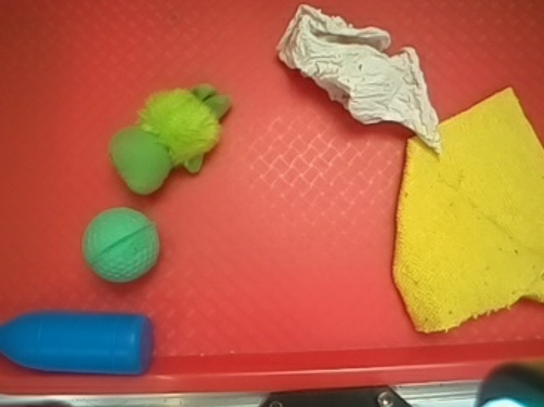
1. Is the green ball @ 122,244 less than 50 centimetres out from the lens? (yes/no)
Yes
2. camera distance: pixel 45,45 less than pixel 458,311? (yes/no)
No
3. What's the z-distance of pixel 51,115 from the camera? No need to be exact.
Approximately 30 centimetres.
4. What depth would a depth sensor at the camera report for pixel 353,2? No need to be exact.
Its depth is about 31 centimetres.
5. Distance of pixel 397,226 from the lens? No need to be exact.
Depth: 28 centimetres.
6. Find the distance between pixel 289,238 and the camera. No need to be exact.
Approximately 28 centimetres.
